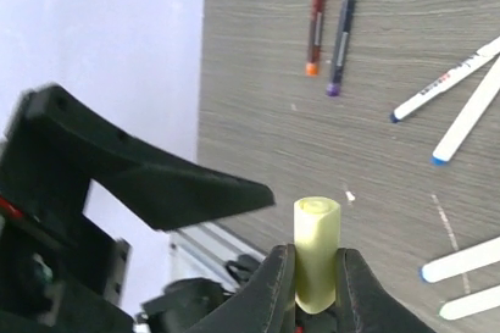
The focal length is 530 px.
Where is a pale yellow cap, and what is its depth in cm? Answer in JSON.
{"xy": [316, 226], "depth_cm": 13.8}
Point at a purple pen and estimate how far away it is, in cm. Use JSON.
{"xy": [346, 18], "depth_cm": 45.9}
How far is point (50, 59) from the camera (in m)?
0.64
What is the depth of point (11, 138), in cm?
22.4
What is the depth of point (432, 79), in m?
0.40
